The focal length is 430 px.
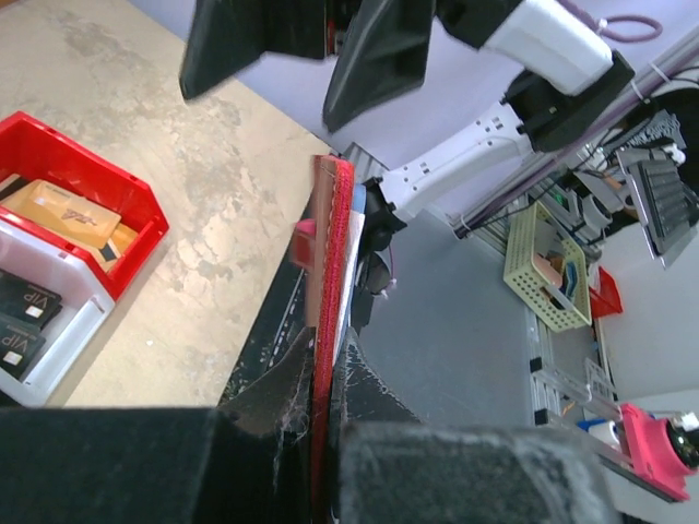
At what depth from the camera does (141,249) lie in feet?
1.556

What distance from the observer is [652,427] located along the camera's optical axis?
88.5 cm

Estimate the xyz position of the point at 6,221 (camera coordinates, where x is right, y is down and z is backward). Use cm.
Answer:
(-30.7, -3.9, -36.9)

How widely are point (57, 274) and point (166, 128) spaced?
1.042 ft

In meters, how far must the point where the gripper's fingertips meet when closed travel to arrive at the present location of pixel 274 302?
0.455

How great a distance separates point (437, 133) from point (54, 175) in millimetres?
646

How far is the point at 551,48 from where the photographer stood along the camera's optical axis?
390mm

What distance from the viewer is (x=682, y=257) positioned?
2.883 meters

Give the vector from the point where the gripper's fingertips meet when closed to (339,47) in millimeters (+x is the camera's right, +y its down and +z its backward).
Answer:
(-1, -154, -101)

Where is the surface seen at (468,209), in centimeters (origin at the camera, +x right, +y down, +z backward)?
(25.2, -12.6, -94.6)

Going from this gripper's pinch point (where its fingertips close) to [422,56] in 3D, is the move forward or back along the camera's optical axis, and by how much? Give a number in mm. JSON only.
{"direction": "forward", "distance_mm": 74}

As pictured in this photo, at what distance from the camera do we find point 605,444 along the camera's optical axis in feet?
2.775

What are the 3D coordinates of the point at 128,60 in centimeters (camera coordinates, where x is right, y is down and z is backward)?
(-35.5, -32.1, -65.7)

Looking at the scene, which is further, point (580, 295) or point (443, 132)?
point (580, 295)

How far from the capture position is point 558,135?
499 mm

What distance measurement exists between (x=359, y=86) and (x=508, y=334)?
2.590 feet

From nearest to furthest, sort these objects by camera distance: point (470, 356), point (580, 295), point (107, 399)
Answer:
point (107, 399), point (470, 356), point (580, 295)

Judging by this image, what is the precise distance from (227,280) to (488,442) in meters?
0.561

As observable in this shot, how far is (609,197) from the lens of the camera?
84.3 cm

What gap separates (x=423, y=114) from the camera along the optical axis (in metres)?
0.822

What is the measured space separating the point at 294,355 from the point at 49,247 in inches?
14.68

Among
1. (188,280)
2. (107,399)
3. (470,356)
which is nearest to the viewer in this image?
(107,399)

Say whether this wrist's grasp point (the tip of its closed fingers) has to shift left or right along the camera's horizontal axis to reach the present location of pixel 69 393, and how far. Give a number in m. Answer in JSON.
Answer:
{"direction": "left", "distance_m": 0.264}

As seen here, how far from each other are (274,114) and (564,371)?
2.601ft

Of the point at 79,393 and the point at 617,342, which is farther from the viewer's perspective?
the point at 617,342

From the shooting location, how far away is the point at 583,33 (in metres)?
0.397

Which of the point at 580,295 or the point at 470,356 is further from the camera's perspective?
the point at 580,295
